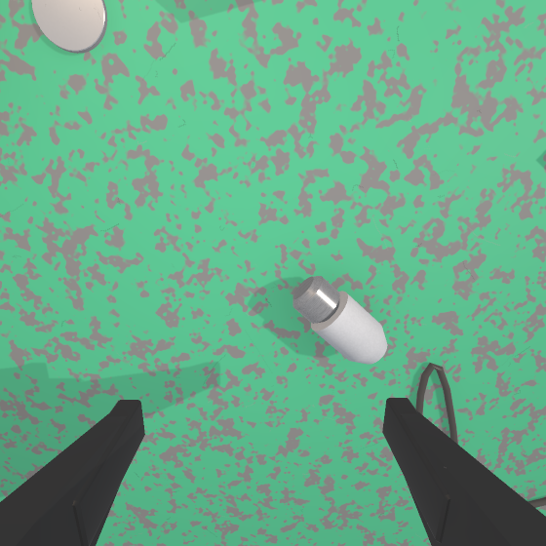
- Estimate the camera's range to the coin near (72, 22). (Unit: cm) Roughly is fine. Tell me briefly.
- The scene depth at the coin near (72, 22) is 9 centimeters.
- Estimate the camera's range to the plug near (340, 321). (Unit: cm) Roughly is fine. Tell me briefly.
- The scene depth at the plug near (340, 321) is 11 centimeters.
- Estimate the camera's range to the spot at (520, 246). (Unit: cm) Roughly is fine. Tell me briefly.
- The scene depth at the spot at (520, 246) is 12 centimeters.
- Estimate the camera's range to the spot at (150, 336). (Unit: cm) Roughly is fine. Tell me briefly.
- The scene depth at the spot at (150, 336) is 13 centimeters.
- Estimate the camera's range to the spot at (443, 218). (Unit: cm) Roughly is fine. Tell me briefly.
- The scene depth at the spot at (443, 218) is 12 centimeters.
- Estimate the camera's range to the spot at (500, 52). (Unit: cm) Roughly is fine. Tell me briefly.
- The scene depth at the spot at (500, 52) is 10 centimeters.
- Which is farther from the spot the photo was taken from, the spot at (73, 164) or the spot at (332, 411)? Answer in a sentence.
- Ranking the spot at (73, 164) and the spot at (332, 411) by depth, the farther comes out as the spot at (332, 411).
